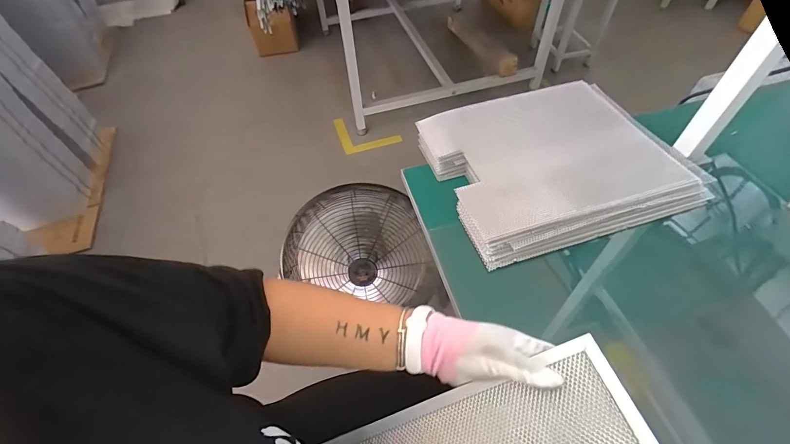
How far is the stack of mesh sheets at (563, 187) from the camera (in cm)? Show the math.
Endpoints: (474, 248), (709, 176)
Actual span ~ 39.0 cm
Apparent span = sqrt((709 - 474)**2 + (248 - 176)**2) = 246 px
Focal length ~ 370 px
Depth = focal length * actual span / apparent span = 370 * 39.0 / 246 = 58.7 cm
